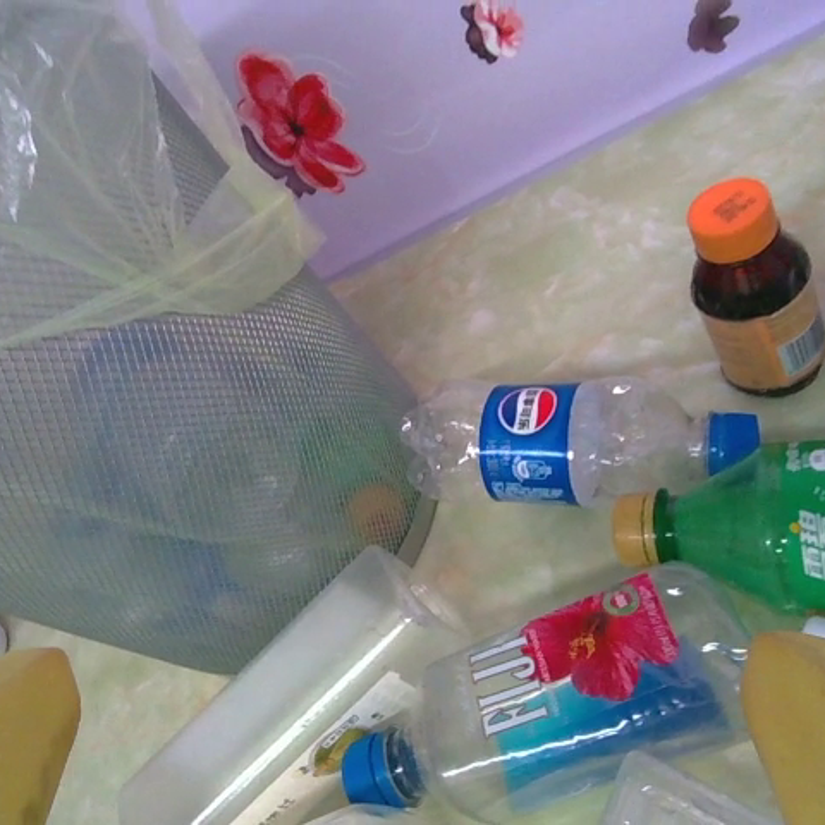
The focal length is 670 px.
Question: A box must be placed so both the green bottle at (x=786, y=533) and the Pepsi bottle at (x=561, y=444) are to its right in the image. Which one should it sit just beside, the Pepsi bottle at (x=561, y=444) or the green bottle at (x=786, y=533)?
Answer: the Pepsi bottle

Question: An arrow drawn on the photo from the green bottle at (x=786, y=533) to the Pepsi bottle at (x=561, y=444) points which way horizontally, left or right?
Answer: left

